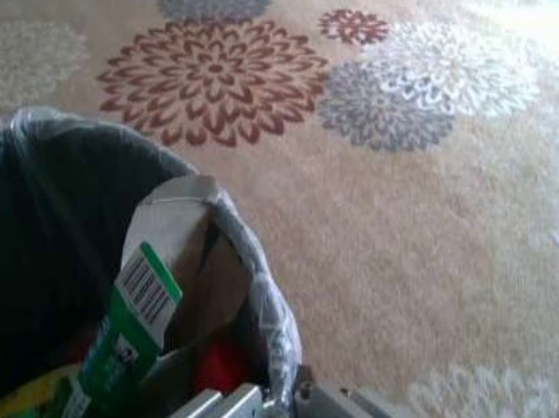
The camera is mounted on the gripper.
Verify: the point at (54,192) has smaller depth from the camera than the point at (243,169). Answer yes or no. Yes
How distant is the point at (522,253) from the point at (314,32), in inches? 29.8
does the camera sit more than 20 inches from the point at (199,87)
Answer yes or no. Yes
